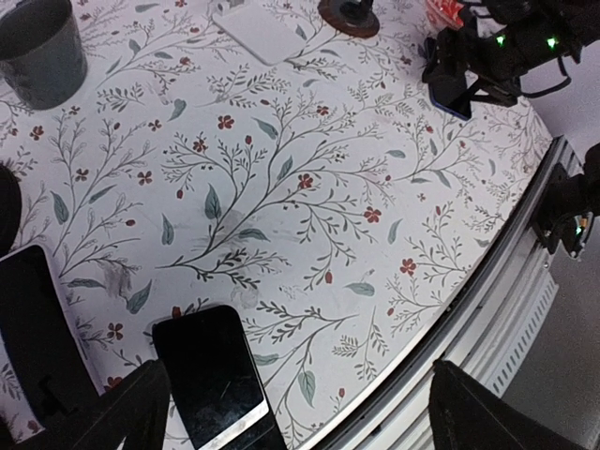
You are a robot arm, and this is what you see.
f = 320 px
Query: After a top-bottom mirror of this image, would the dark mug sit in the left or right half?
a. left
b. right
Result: a. left
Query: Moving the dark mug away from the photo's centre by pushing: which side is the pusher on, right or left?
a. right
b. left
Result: a. right
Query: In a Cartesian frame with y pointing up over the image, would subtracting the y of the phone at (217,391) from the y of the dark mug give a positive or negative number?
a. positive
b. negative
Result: a. positive
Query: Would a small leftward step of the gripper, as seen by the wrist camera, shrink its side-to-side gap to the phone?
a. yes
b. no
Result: a. yes
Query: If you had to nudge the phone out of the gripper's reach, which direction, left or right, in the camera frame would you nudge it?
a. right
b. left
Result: b. left
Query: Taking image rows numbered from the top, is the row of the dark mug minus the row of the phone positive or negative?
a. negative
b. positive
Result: a. negative
